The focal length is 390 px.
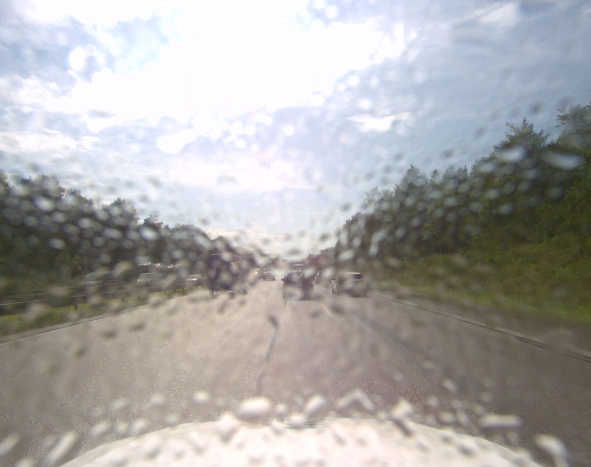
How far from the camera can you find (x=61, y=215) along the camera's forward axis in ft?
203

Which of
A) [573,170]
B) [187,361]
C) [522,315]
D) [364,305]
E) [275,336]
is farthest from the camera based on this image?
[573,170]

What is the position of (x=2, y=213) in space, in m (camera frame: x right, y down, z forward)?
(-41.44, -2.72, 55.10)

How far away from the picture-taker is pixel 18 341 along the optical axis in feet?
29.0

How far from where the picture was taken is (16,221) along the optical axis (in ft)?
186

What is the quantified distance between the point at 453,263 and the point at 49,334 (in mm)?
31052

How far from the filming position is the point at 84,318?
13156mm

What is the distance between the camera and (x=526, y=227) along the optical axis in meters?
28.8

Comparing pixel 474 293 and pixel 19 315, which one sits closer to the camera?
pixel 19 315

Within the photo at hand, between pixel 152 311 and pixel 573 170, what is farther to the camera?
pixel 573 170

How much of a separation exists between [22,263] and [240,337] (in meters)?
52.8

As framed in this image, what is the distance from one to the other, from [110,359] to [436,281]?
28.6 metres

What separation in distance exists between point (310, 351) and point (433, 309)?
884cm

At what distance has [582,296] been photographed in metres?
15.6

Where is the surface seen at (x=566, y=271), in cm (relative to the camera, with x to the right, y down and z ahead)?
(1224, 175, 1781)

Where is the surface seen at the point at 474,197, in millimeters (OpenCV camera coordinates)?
(18500, -3543, 41421)

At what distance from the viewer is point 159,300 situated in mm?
20893

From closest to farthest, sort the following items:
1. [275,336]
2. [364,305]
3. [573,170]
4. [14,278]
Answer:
[275,336] < [364,305] < [573,170] < [14,278]

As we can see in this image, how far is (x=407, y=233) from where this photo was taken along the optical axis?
174ft

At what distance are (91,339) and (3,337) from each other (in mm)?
2255

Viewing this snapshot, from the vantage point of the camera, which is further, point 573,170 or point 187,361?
point 573,170

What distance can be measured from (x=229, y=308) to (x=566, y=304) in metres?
13.8

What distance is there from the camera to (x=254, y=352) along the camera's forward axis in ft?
23.4
